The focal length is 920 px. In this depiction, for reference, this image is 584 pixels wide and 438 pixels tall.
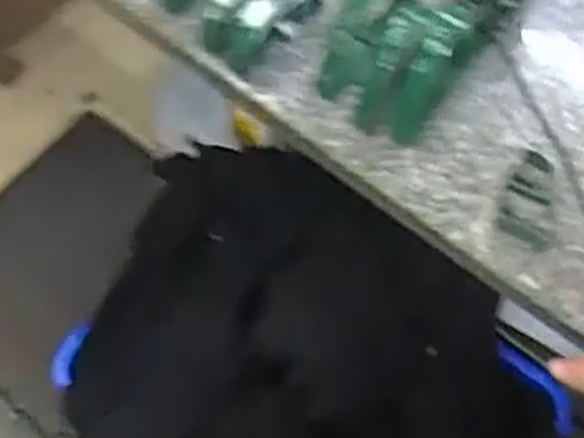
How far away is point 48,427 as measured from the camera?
5.215 ft

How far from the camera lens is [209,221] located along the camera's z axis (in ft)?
4.085

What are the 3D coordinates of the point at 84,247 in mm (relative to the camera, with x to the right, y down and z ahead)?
(-372, 51, 1679)

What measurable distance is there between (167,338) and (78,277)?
0.551 m

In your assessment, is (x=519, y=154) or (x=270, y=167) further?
(x=270, y=167)

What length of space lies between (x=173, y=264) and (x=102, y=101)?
826 millimetres

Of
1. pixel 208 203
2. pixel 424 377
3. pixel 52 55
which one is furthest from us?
pixel 52 55

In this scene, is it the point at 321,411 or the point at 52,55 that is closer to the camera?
the point at 321,411

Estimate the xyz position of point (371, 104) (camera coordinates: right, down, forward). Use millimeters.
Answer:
(86, -124, 991)

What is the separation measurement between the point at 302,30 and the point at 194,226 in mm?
328

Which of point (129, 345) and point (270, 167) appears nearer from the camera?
point (129, 345)

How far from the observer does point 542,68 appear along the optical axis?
3.254ft

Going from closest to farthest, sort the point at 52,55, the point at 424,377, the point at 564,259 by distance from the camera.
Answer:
the point at 564,259, the point at 424,377, the point at 52,55

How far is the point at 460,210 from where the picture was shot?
95.1 centimetres

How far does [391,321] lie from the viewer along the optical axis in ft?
3.517

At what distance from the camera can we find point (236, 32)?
1.016 metres

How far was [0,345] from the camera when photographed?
5.377 feet

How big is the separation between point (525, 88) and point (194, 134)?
2.178 feet

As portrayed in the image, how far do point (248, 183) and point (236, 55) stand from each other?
0.951 feet

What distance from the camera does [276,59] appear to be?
103.5 cm

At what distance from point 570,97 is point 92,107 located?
120.6cm

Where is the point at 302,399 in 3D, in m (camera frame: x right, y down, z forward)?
(0.012, 0.196, 1.014)

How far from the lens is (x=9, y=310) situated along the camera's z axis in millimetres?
1642
